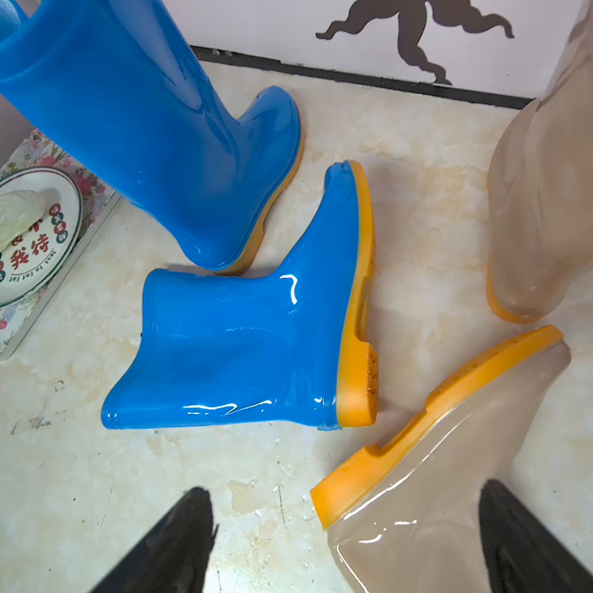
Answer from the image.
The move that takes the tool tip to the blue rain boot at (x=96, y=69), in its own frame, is 5.6 inches left, 4.3 inches up and 6.6 inches forward.
